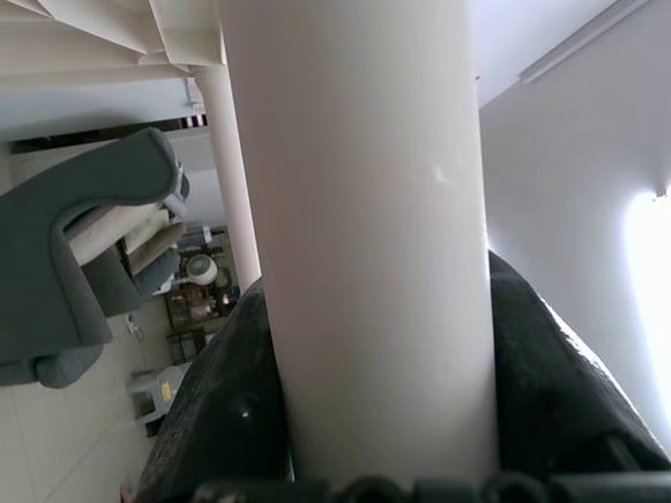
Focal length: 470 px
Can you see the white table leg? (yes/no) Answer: Yes.
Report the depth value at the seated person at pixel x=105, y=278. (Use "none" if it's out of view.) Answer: none
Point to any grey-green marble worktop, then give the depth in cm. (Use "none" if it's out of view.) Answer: none
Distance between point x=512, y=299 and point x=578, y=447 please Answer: 2.2 cm.
